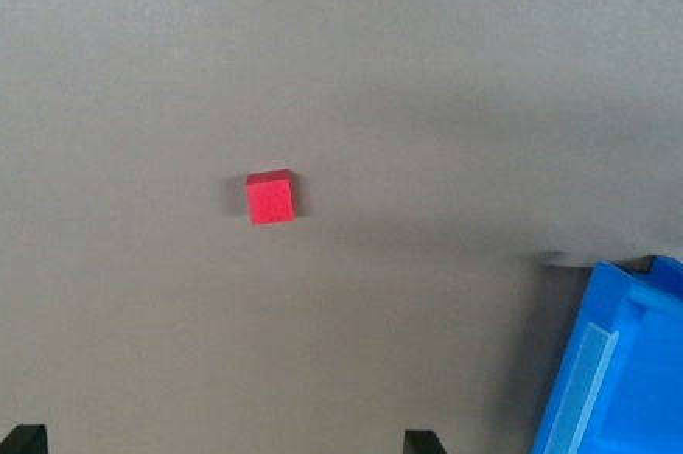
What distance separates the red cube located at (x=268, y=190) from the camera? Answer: I'd estimate 48.4 cm.
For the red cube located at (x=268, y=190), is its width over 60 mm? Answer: no
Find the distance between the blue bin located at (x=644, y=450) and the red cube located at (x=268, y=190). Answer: Around 43.8 cm.
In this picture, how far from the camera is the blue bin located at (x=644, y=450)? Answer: 56.6 cm.
